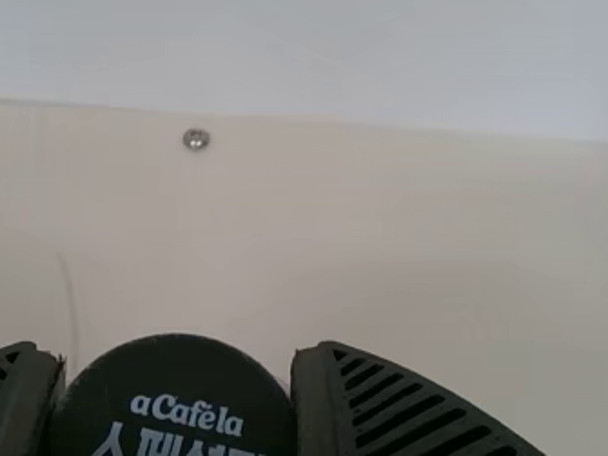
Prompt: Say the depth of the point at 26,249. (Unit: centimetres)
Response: approx. 32.7 cm

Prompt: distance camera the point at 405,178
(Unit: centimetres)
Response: approx. 38.8 cm

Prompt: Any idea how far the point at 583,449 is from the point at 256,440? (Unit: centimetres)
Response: approx. 26.1 cm

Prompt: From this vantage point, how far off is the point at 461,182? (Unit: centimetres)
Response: approx. 39.3 cm

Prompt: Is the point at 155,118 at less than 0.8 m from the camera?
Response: yes

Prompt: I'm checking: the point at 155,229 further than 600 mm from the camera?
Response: no

